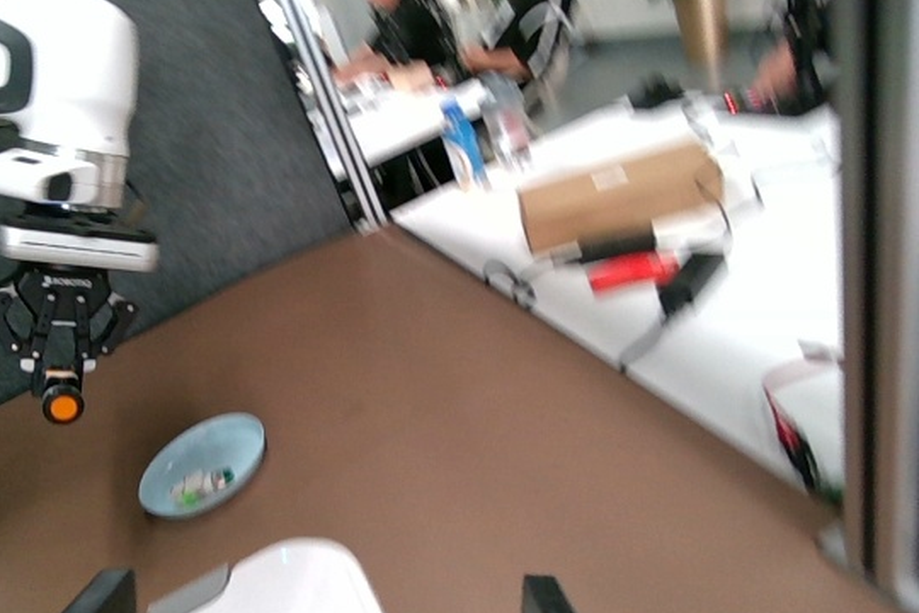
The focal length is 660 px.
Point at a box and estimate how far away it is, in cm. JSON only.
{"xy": [610, 200], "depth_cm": 103.2}
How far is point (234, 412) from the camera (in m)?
1.005
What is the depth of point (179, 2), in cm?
129.4
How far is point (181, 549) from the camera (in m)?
0.779
